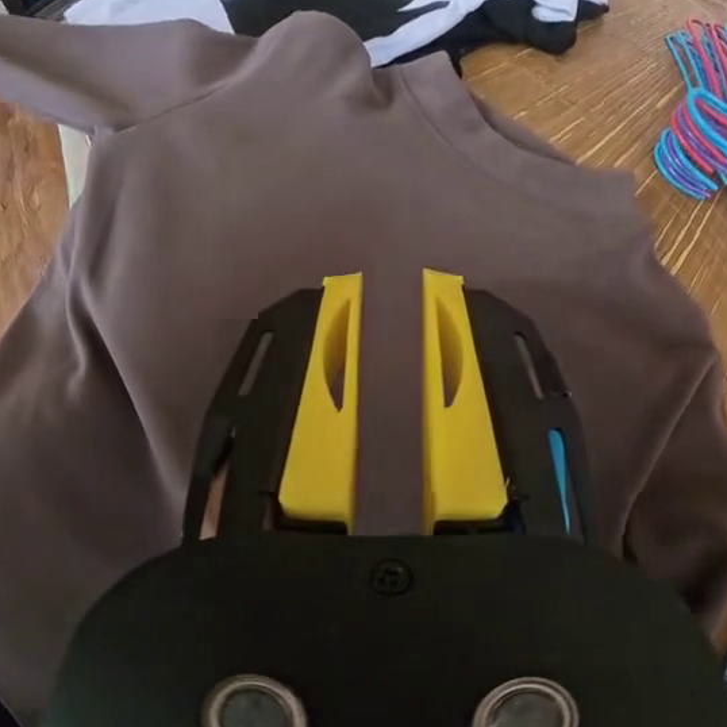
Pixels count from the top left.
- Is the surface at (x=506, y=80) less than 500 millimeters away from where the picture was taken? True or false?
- True
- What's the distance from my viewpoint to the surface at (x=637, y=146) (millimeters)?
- 266 millimeters
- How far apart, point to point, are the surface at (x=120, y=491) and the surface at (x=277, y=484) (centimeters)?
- 19.9 centimeters
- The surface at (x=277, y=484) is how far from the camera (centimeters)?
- 6.9 centimeters
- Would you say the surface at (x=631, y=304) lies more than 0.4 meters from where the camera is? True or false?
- False
